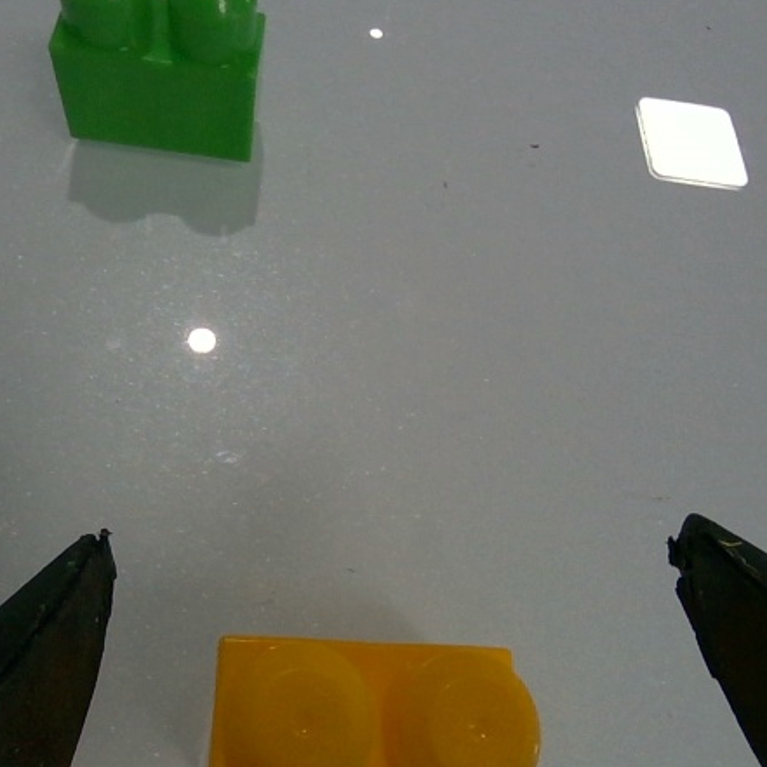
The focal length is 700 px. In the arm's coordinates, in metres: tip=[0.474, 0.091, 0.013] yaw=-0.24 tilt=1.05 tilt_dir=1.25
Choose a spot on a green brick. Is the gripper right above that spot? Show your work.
Green brick: at (160, 58)
Going straight down, the gripper lands at: (289, 628)
Error right in the picture ≈ -0.050 m
Error up in the picture ≈ 0.151 m
Picture right, in the arm's axes = (cos(yaw), sin(yaw)) = (cos(-0.24), sin(-0.24)) = (0.971, -0.238)
Picture up, in the arm's axes = (-sin(yaw), cos(yaw)) = (0.238, 0.971)
Move = error right × picture right + error up × picture up = -0.050 × (0.971, -0.238) + 0.151 × (0.238, 0.971) = (-0.013, 0.159) m
Target = tip + move = (0.474, 0.091) + (-0.013, 0.159) = (0.461, 0.250) m
Distance to move = √((-0.013)² + 0.159²) = 0.160 m
Lined up (within 0.02 m)? 0.160 ≥ 0.02, so no
